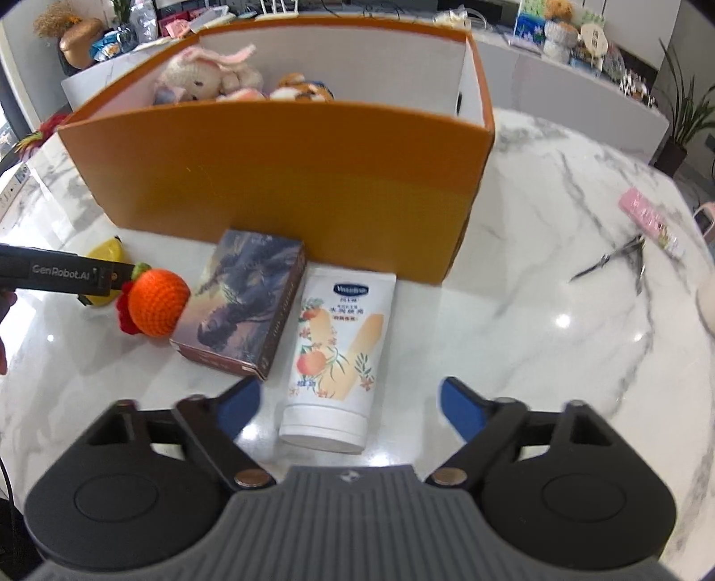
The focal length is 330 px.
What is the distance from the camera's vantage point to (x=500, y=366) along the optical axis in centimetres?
18.8

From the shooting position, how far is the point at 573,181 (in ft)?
0.948

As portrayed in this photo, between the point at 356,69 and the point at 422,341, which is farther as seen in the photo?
the point at 356,69

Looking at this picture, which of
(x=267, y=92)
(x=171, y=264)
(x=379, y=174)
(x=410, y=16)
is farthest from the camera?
(x=410, y=16)

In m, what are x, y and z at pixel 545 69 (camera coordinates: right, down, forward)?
(0.760, -0.908, 0.912)

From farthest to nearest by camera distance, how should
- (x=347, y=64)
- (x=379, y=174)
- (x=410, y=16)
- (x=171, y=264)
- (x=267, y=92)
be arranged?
(x=410, y=16), (x=267, y=92), (x=347, y=64), (x=171, y=264), (x=379, y=174)

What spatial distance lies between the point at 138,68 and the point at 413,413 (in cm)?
36.8

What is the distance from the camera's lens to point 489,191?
27.0cm

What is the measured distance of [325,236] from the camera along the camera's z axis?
7.90 inches

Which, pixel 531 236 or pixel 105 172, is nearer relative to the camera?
pixel 105 172

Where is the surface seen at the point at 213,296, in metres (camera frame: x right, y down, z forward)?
(-0.082, -0.002, 0.186)

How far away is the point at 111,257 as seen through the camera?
0.209m

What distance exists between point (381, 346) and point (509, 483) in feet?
0.429

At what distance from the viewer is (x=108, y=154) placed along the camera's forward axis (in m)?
0.170

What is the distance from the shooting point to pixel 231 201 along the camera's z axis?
191 millimetres

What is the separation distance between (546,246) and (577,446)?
223mm

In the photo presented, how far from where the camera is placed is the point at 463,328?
0.202m

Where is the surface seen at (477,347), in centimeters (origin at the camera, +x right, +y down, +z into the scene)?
(7.7, 2.9, 19.5)

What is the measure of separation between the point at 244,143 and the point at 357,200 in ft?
0.219

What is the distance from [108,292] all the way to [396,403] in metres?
0.175

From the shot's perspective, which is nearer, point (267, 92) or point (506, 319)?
point (506, 319)

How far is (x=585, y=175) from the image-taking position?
0.298 m

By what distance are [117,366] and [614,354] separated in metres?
0.355
